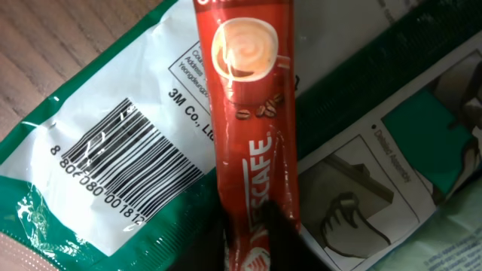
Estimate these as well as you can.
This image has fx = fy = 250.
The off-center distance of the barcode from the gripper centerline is 1.4 inches left.
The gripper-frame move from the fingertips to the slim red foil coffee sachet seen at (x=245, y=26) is 0.1 inches right, 2.8 inches up and 0.0 inches back.
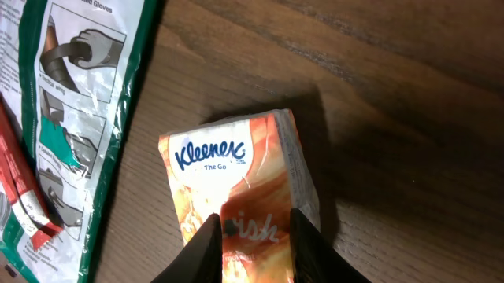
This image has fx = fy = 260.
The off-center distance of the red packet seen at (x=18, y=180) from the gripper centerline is 6.0 inches left.
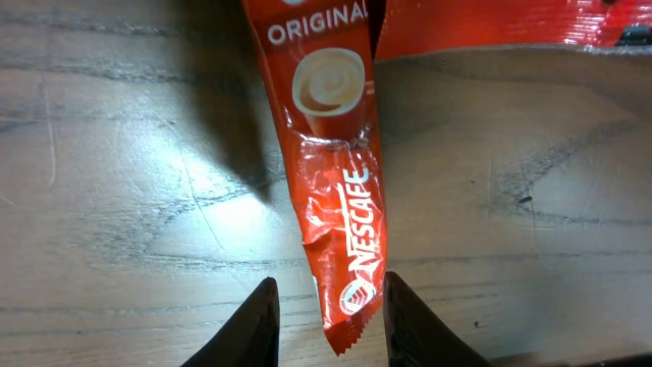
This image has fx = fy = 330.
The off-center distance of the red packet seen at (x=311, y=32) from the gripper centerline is 0.1 inches left.
